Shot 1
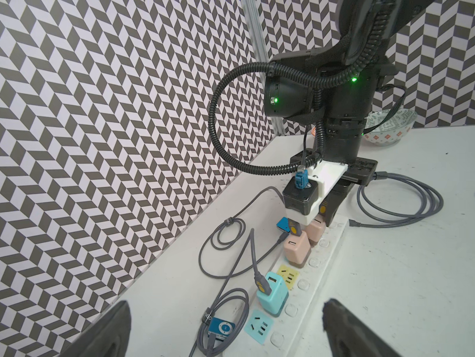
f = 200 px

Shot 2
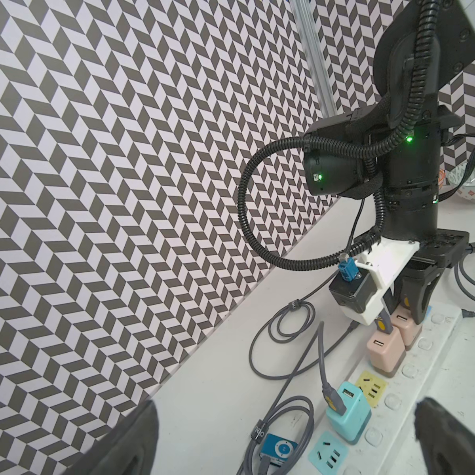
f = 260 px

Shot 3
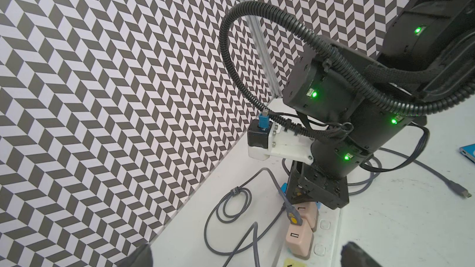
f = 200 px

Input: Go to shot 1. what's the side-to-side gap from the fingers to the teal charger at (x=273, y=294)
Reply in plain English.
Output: 3.2 in to the right, approximately.
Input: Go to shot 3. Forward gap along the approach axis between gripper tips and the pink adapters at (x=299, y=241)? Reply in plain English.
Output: Around 5.4 in to go.
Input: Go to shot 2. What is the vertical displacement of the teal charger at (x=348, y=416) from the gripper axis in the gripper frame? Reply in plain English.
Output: Go 7.3 in down.
